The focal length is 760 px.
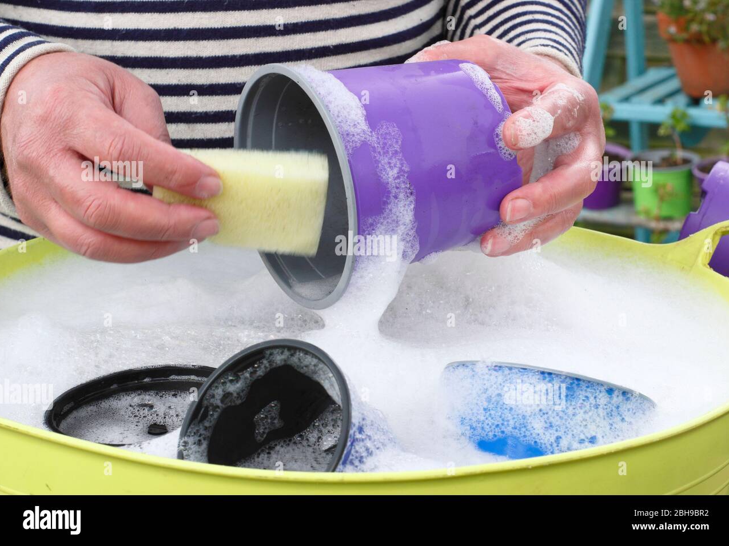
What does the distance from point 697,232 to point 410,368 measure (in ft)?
1.22

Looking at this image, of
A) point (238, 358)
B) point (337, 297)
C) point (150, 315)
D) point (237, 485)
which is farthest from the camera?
point (150, 315)

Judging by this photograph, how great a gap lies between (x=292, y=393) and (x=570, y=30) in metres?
0.73

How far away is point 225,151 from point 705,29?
2.15 m

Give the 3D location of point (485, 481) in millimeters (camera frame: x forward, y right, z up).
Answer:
(498, 80, -137)

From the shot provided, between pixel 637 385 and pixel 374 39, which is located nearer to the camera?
pixel 637 385

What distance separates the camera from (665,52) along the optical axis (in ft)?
9.34

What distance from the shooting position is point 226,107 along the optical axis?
99 cm

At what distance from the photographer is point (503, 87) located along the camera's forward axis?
0.92 metres

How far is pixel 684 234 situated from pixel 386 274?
1.38 feet

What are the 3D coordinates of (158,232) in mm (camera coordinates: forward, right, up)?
(673, -183, 36)

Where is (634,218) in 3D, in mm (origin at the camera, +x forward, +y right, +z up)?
(2625, 936, 189)

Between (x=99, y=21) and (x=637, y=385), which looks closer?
(x=637, y=385)

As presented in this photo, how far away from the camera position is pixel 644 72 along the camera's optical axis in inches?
106

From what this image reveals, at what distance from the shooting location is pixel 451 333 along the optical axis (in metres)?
0.86

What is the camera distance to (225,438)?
60cm

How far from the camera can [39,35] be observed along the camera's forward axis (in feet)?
3.09

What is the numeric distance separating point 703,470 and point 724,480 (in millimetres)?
65

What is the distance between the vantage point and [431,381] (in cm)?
73

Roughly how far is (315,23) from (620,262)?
19.4 inches

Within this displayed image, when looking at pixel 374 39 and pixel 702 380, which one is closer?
pixel 702 380

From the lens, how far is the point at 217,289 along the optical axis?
3.19 ft

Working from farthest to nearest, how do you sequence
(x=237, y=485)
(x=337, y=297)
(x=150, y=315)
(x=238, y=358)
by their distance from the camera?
1. (x=150, y=315)
2. (x=337, y=297)
3. (x=238, y=358)
4. (x=237, y=485)
